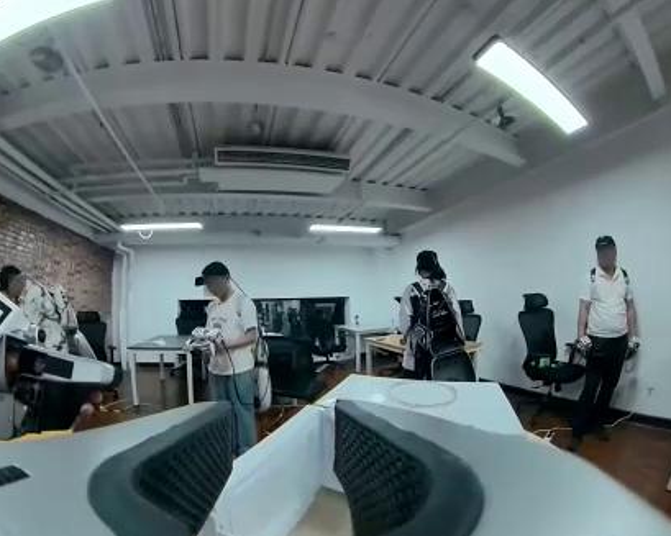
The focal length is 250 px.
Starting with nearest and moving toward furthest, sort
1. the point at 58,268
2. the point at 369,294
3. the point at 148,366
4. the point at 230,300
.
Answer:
the point at 230,300 → the point at 58,268 → the point at 148,366 → the point at 369,294

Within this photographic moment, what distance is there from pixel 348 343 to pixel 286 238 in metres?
2.393

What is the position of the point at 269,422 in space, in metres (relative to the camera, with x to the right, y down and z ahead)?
(-0.607, 1.560, 2.167)

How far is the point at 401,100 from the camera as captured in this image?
75.26 inches

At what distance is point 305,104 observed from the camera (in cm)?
165.6

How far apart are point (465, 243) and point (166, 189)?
13.490 feet

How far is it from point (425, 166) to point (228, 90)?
2690 mm

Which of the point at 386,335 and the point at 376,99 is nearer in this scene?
the point at 376,99

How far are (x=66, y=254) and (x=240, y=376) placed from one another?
337.3 centimetres

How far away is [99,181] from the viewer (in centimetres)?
204.7

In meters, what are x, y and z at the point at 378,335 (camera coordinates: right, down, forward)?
(0.753, 1.144, 4.226)

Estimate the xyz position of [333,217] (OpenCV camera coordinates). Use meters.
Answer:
(-0.017, -0.973, 4.743)

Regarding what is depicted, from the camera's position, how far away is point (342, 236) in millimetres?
4668

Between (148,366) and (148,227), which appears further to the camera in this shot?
(148,366)

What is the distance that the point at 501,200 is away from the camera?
9.632 ft

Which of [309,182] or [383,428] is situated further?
[309,182]

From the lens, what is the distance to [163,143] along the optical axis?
2.094 meters

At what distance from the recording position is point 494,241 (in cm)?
305.7

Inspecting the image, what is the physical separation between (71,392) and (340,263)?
4.935 metres

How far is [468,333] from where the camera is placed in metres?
2.875

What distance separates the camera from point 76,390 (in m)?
0.146

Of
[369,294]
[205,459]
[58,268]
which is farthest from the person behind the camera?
[369,294]

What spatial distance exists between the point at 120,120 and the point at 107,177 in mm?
760
